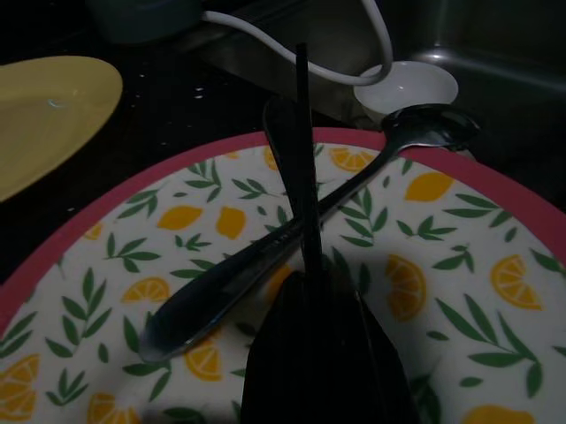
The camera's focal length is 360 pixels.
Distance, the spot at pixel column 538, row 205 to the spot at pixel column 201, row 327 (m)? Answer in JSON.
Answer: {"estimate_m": 0.126}
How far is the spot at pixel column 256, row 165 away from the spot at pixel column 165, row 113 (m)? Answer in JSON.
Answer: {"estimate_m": 0.109}
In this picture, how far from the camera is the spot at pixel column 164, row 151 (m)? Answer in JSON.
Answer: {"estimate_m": 0.217}
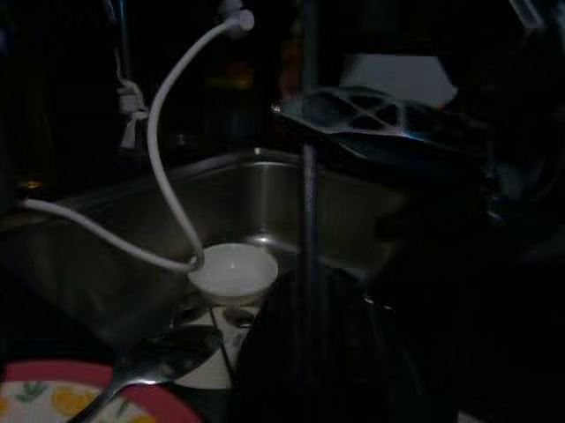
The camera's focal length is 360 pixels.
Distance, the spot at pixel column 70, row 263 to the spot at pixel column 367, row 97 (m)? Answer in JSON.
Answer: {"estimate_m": 0.418}
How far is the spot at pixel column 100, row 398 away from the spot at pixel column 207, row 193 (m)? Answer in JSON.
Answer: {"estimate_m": 0.449}
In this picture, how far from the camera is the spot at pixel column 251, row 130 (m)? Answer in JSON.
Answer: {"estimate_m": 0.730}
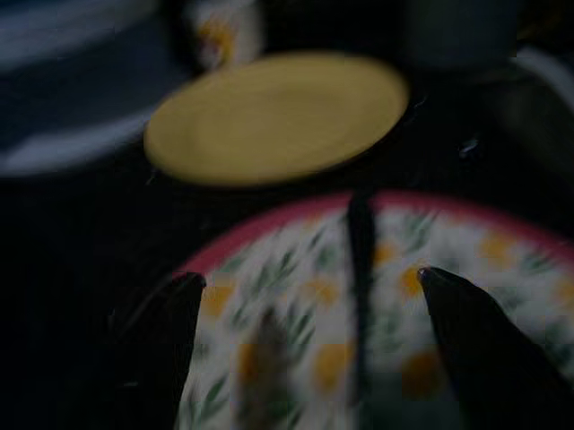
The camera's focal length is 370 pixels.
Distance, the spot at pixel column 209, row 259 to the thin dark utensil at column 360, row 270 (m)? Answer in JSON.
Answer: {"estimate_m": 0.078}
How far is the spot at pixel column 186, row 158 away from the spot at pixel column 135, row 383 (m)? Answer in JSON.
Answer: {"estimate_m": 0.239}
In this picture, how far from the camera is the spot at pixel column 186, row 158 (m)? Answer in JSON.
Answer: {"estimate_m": 0.286}
